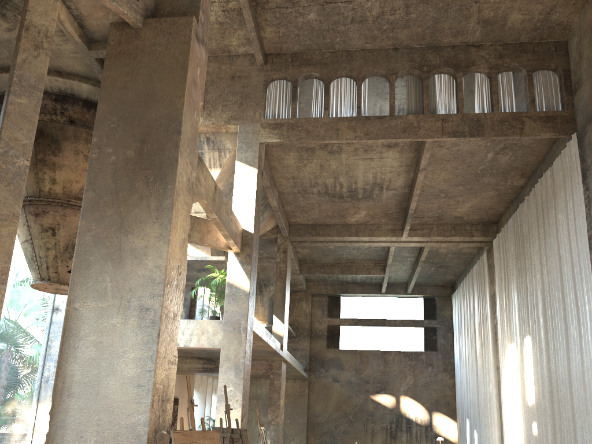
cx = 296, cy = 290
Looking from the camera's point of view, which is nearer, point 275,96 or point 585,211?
point 585,211

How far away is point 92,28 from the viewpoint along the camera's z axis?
6.53m

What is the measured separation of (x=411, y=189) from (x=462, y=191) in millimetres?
1803

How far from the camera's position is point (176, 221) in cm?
577

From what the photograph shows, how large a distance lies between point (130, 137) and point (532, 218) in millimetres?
13004

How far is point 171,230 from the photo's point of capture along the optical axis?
18.4ft

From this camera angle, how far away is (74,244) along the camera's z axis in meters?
8.32

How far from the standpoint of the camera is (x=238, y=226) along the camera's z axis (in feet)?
40.8

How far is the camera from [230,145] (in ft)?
46.9

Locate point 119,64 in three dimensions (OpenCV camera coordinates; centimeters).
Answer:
(-217, -278, 624)

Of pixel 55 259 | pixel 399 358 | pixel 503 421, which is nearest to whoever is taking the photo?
pixel 55 259

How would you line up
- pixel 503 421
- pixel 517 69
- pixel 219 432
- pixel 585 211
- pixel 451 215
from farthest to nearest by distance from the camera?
pixel 451 215 → pixel 503 421 → pixel 517 69 → pixel 585 211 → pixel 219 432

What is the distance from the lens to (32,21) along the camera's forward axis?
222 inches

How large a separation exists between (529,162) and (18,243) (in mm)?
50639

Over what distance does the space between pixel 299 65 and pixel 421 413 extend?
19.7 metres

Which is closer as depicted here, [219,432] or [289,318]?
[219,432]

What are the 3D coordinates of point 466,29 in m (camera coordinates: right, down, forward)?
(4.38, -6.70, 13.04)

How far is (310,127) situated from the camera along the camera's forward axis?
13459 millimetres

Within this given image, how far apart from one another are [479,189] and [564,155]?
4.07 m

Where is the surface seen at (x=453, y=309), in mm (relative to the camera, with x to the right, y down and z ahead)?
(8565, 1027, 27622)

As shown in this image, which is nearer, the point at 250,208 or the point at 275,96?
the point at 250,208

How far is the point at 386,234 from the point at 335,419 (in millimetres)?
12094

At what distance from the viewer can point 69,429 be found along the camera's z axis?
5.17m
